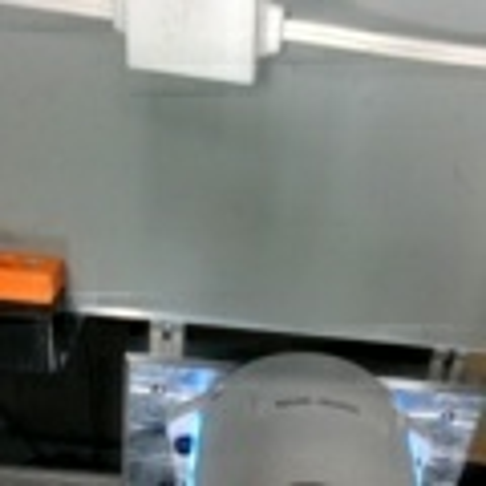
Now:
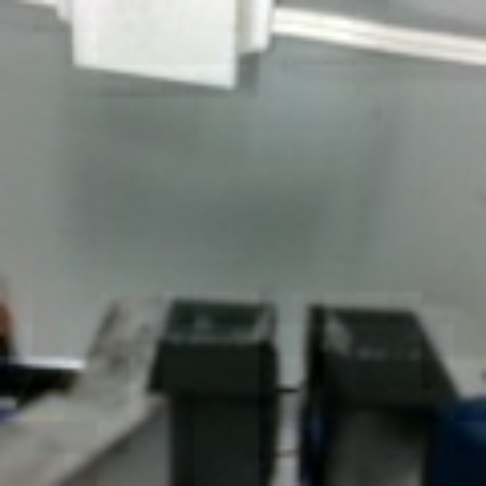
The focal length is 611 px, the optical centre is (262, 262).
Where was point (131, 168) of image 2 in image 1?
[167, 149]
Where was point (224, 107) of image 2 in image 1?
[244, 100]
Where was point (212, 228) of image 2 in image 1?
[232, 201]
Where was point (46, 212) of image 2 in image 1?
[96, 186]
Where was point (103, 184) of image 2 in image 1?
[143, 163]
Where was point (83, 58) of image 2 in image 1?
[133, 59]
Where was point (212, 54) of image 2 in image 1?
[235, 56]
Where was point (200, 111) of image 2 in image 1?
[224, 103]
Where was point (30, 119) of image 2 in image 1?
[87, 108]
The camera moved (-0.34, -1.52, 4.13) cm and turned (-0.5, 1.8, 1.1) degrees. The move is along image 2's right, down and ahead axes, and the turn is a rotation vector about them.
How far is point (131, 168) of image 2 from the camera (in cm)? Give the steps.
Match in image 1: (167, 149)
Lens distortion: small
With the camera's turn undone = (167, 149) rotated by (0.5, -1.8, -1.1) degrees = (145, 145)
Parallax in y = 145 − 168 = -23 px
Pixels from centre = 145 − 262 = -117 px
Depth = (focal length × move down − pixels from centre × move ahead) / parallax = (611 × (-1.52) − (-117) × 4.13) / (-23) = (-928.72 − (-483.21)) / (-23) = -445.51 / (-23) = 19.4 cm
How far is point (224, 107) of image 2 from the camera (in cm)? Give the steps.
Match in image 1: (244, 100)
Lens distortion: small
With the camera's turn undone = (244, 100) rotated by (0.5, -1.8, -1.1) degrees = (222, 95)
Parallax in y = 95 − 107 = -12 px
Pixels from centre = 95 − 262 = -167 px
Depth = (focal length × move down − pixels from centre × move ahead) / parallax = (611 × (-1.52) − (-167) × 4.13) / (-12) = (-928.72 − (-689.71)) / (-12) = -239.01 / (-12) = 19.9 cm
